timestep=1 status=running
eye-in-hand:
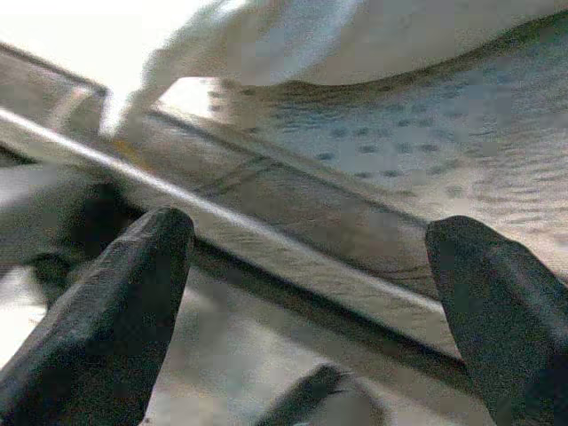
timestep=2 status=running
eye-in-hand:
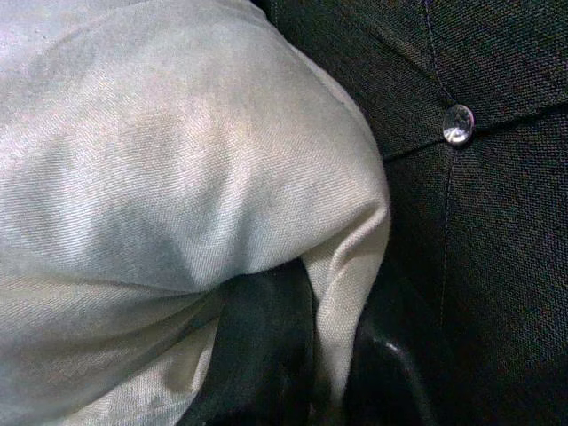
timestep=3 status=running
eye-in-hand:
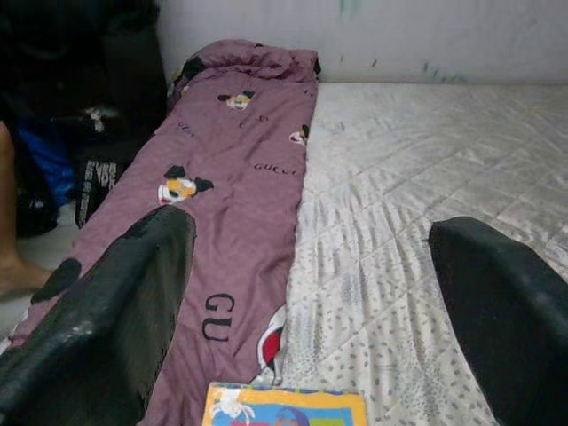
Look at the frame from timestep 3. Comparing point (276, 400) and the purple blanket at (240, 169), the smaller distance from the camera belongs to point (276, 400).
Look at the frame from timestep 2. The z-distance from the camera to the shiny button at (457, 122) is 153 mm.
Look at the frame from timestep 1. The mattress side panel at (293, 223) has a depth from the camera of 239 mm.
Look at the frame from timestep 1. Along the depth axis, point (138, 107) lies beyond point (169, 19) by 22 mm.
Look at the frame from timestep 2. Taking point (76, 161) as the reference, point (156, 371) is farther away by 23 mm.
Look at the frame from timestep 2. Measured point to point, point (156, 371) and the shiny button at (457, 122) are 145 mm apart.
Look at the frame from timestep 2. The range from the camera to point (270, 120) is 65 mm.
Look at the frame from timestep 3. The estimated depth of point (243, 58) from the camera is 1229 mm.
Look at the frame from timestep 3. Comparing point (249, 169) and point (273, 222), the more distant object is point (249, 169).
